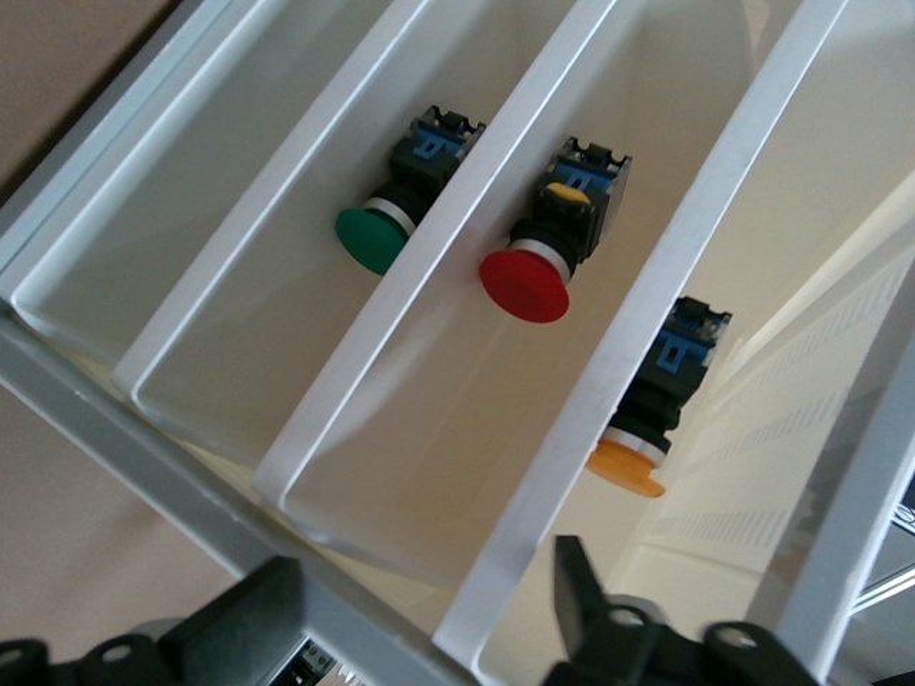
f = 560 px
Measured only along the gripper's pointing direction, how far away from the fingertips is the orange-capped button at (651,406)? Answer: 0.038 meters
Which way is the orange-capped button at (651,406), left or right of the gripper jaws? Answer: right
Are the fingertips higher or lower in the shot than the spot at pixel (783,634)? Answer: higher
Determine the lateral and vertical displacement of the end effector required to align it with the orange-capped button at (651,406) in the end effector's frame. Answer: 0.078 meters to the right, 0.038 meters up
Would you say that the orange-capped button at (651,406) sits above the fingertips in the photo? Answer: yes
